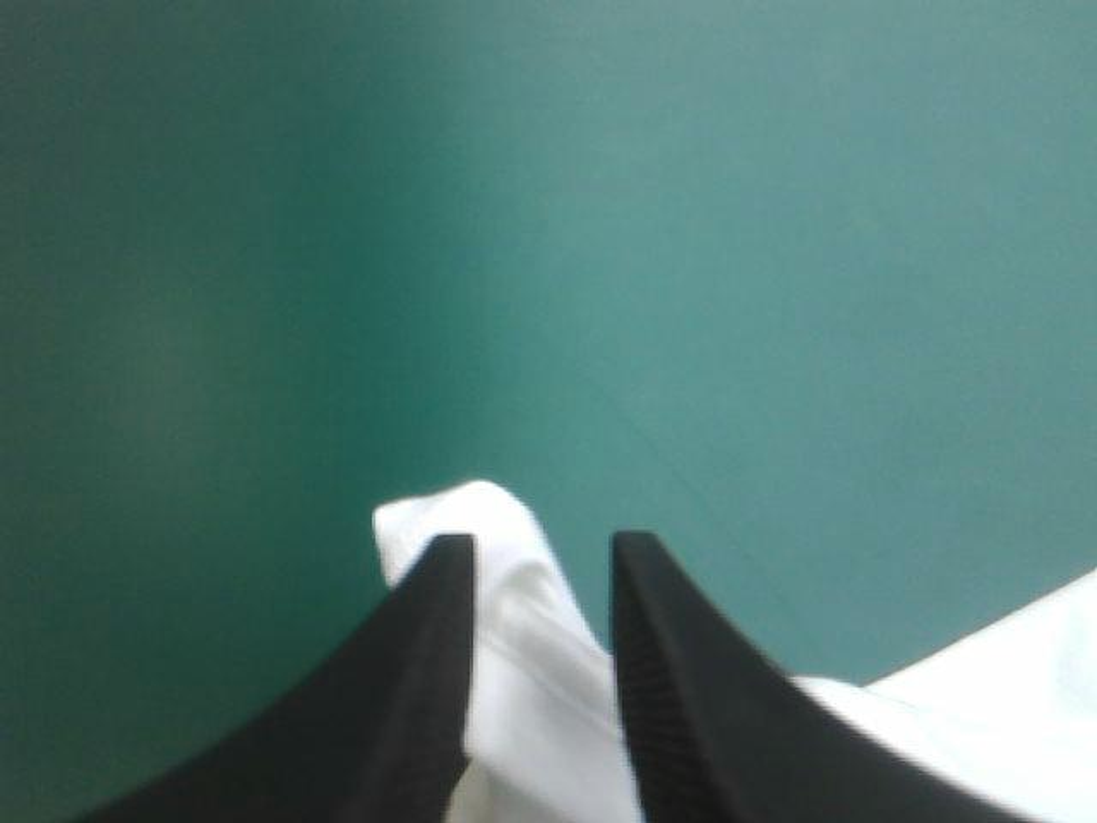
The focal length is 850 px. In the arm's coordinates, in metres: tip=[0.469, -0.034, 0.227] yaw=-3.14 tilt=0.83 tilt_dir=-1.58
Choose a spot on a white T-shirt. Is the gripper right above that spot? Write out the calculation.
White T-shirt: pixel (533, 703)
Going straight down, the gripper lands at: (547, 693)
Offset right in the picture ≈ -0.004 m
Offset up in the picture ≈ -0.003 m
Picture right, in the arm's axes = (cos(yaw), sin(yaw)) = (cos(-3.14), sin(-3.14)) = (-1.000, -0.002)
Picture up, in the arm's axes = (-sin(yaw), cos(yaw)) = (0.002, -1.000)
Move = offset right * picture right + offset up * picture up = -0.004 * (-1.000, -0.002) + (-0.003) * (0.002, -1.000) = (0.004, 0.003) m
Goal = tip + move = (0.469, -0.034) + (0.004, 0.003) = (0.473, -0.031) m
Length of the move = sqrt(0.004^2 + 0.003^2) = 0.005 m
Lined up (within 0.02 m)? 0.005 < 0.02, so yes
